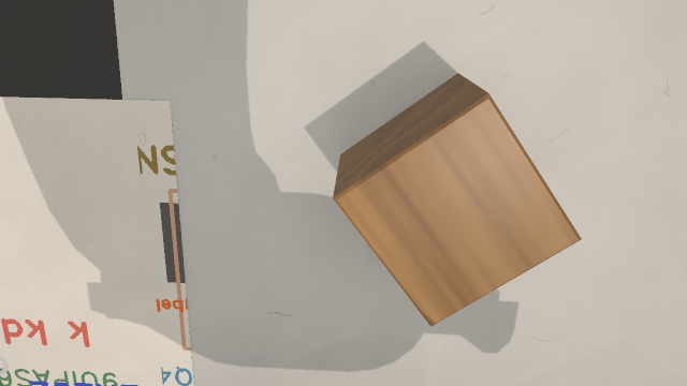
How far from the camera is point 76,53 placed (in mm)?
171

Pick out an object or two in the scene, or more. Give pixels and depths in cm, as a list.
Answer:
- cube (450, 199): 13.5 cm

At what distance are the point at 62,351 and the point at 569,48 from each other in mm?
211

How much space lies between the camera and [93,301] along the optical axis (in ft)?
0.66

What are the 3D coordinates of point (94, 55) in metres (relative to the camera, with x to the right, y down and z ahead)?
(-0.079, -0.044, 0.171)

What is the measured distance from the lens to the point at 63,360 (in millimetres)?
209

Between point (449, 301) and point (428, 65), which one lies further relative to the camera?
point (428, 65)

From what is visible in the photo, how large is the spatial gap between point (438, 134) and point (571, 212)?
0.08 metres

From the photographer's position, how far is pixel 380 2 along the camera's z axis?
16.3cm

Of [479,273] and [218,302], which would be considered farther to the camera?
[218,302]

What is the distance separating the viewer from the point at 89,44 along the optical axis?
0.559 feet

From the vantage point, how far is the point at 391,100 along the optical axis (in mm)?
173

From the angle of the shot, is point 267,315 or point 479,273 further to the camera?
point 267,315

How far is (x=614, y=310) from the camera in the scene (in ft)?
0.64

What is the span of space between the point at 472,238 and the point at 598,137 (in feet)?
0.22

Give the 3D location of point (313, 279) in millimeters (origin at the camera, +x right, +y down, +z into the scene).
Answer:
(-11, 31, 194)

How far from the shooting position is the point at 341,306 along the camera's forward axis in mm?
197

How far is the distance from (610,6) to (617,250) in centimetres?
8.1
